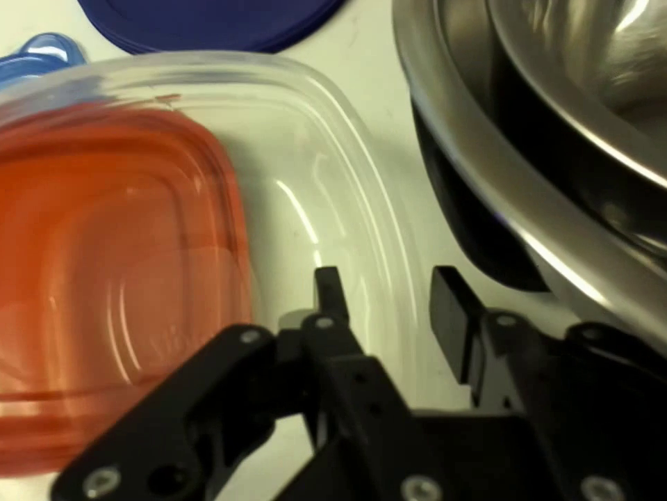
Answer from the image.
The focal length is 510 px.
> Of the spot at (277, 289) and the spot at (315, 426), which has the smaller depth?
the spot at (315, 426)
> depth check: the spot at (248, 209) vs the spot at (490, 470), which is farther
the spot at (248, 209)
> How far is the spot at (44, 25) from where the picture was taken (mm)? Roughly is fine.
304 mm
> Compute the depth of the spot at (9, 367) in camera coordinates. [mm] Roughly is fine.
210 mm
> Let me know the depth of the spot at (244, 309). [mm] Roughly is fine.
231 mm
